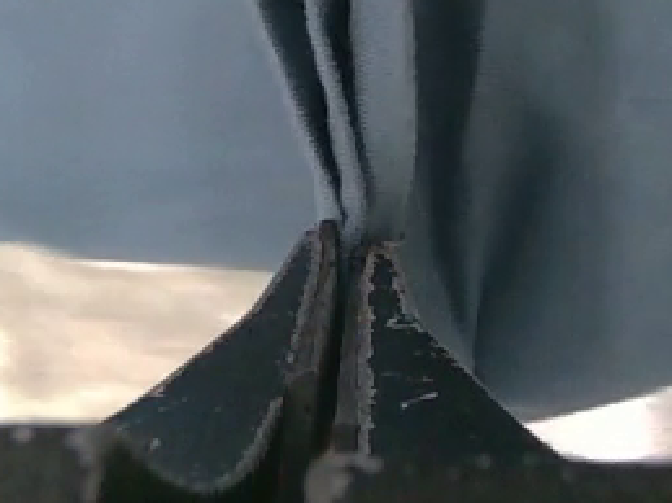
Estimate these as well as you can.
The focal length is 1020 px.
1. In this picture, how far from the camera is the point at (359, 276)?
A: 0.067 meters
B: 0.128 meters
B: 0.128 meters
2. Determine the distance from the point at (657, 268) to the point at (585, 278).
A: 0.015 meters
B: 0.031 meters
A: 0.015 meters
3. Which is the more faraway one, the point at (268, 408) or the point at (657, 268)?
A: the point at (657, 268)
B: the point at (268, 408)
A: the point at (657, 268)
4. What's the camera's distance to the point at (585, 278)?
A: 0.214 meters
B: 0.427 meters
A: 0.214 meters
5. Which is at a greater distance from the camera, the point at (457, 94) or the point at (201, 281)?
A: the point at (201, 281)
B: the point at (457, 94)
A: the point at (201, 281)
6. Work out how far the point at (221, 193) is from the camera's viewpoint.
A: 0.746 meters
B: 1.297 meters
C: 0.247 meters
D: 0.429 meters
C: 0.247 meters
7. Distance between the point at (457, 94) and the point at (201, 281) please
A: 0.087 meters
B: 0.045 meters
A: 0.087 meters
